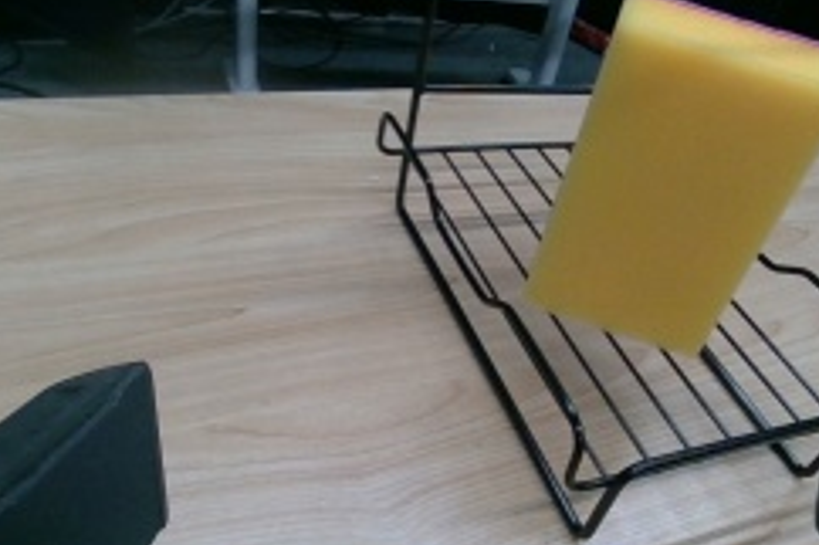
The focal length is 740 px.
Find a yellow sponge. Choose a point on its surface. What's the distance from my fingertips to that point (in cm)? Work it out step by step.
Where the fingertips would meet: at (486, 394), depth ≈ 11.2 cm
Yellow sponge: at (722, 99), depth ≈ 21.0 cm
Forward = object depth - fingertip depth = 21.0 - 11.2 = 9.8 cm
Right of the fingertips ≈ 7.7 cm
Down from the fingertips ≈ -7.9 cm
Straight-line distance = √(forward² + right² + down²) = √(9.8² + 7.7² + (-7.9)²) = 14.8 cm
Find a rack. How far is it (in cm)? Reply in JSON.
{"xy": [627, 411], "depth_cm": 30.2}
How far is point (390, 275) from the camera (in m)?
0.334
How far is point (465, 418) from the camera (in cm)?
28.5
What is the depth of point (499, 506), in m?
0.260
